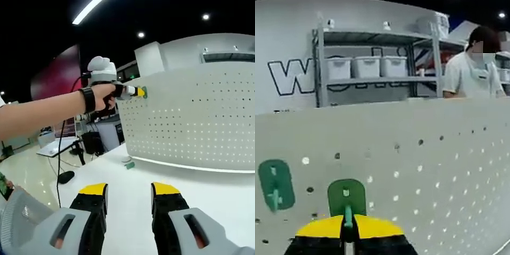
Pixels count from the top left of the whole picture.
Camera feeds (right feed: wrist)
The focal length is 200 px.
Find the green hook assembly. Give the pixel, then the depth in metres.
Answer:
(345, 201), 0.123 metres

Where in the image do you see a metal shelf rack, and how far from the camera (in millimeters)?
[368, 80], 2074 millimeters

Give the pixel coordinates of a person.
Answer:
[475,71]

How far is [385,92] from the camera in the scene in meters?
2.835

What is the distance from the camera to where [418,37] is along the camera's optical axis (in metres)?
2.385

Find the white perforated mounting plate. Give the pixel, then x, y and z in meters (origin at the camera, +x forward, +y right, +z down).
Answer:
(433, 175), at (0.196, 0.054, 0.049)

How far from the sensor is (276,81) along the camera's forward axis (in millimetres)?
2170

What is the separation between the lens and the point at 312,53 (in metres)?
2.315

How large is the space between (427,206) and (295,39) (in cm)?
260.7

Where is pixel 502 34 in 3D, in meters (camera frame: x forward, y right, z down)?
(3.784, 3.055, -2.167)

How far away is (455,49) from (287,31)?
2.629 metres

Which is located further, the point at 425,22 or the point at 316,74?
the point at 425,22

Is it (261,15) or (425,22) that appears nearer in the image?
(261,15)

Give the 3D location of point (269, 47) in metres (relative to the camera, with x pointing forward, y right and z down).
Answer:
(2.052, -1.401, -1.044)

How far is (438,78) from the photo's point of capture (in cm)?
245.4

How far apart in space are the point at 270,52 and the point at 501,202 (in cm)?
264.2

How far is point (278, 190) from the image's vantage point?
0.439ft

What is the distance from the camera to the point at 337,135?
0.483ft

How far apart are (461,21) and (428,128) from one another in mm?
4306

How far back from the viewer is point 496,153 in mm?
246
